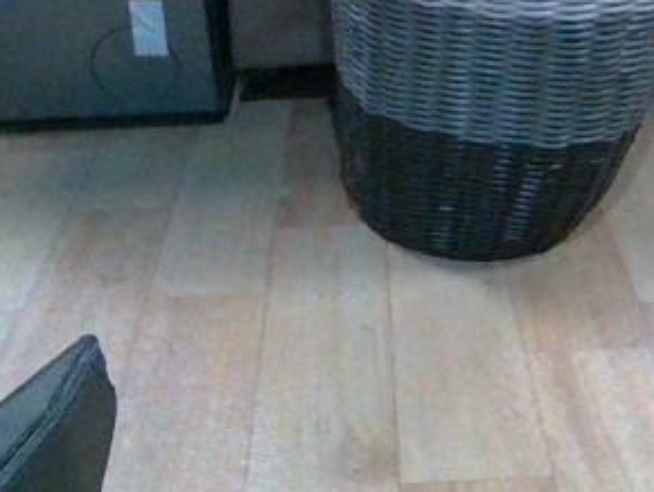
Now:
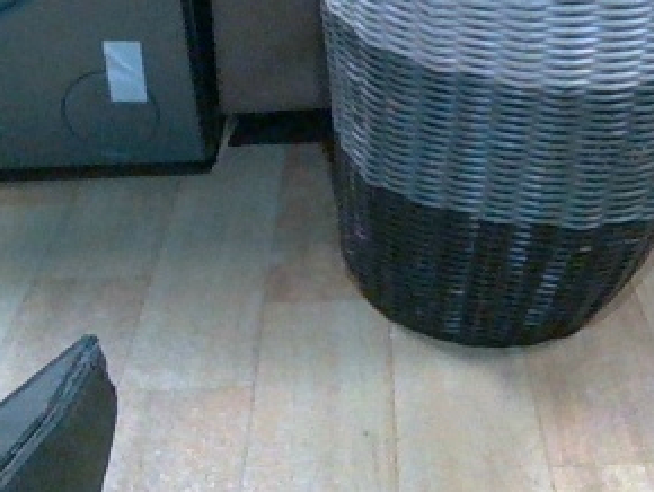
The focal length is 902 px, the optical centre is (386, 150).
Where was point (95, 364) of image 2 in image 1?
on the gripper
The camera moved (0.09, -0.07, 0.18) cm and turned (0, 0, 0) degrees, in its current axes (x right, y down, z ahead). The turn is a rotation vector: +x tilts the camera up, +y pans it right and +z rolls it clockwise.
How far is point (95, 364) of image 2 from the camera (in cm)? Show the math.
Same point in image 1: it moves with the camera, so can't triangulate
Estimated depth ≈ 9.7 cm
